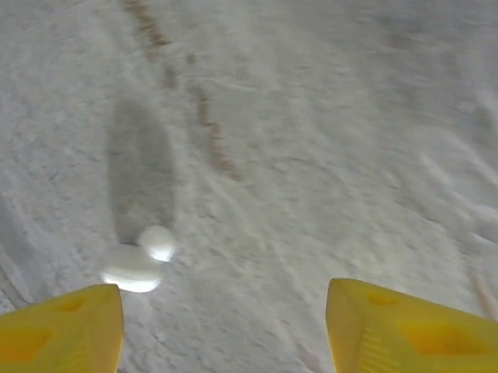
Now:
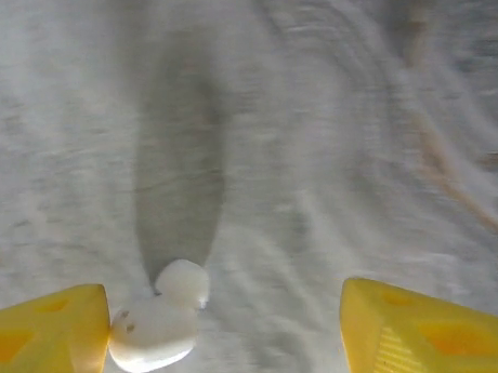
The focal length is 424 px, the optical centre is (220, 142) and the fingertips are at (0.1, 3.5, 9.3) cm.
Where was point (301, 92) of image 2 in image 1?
[466, 7]
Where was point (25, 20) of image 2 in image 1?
out of view
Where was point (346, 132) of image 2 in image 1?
out of view
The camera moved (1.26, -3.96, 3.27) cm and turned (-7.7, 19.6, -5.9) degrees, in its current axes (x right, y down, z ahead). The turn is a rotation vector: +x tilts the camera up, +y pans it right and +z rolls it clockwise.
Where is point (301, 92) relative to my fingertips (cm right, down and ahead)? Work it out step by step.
Same point in image 1: (466, 7)
Lens distortion: small
Corrected for the turn = (466, 7) rotated by (7.7, -19.6, 5.9) degrees = (319, -20)
Parallax in y = -20 - 92 = -112 px
Pixels from centre = -20 - 142 = -162 px
Depth = (focal length * move down - pixels from centre * move ahead) / parallax = (424 * (-3.96) - (-162) * 3.27) / (-112) = (-1679.04 - (-529.74)) / (-112) = -1149.3 / (-112) = 10.3 cm
Right of the camera = (x - centre x) * depth / focal length = (301 - 220) * 10.3 / 424 = 2.0 cm
Down from the camera = (y - centre y) * depth / focal length = (92 - 142) * 10.3 / 424 = -1.2 cm
Offset = (right, down, depth) - fingertips = (2.0, -1.2, 10.3) - (0.1, 3.5, 9.3) = (1.9, -4.7, 1.0) cm
Between the fingers? no
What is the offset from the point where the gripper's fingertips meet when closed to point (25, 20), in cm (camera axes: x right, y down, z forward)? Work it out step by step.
Same point in image 1: out of view, so can't triangulate
Depth: about 9.8 cm
Right of the camera = (x - centre x) * depth / focal length = (25 - 220) * 9.8 / 424 = -4.5 cm
Down from the camera = (y - centre y) * depth / focal length = (20 - 142) * 9.8 / 424 = -2.8 cm
Offset = (right, down, depth) - fingertips = (-4.5, -2.8, 9.8) - (0.1, 3.5, 9.3) = (-4.6, -6.3, 0.5) cm
Between the fingers? no
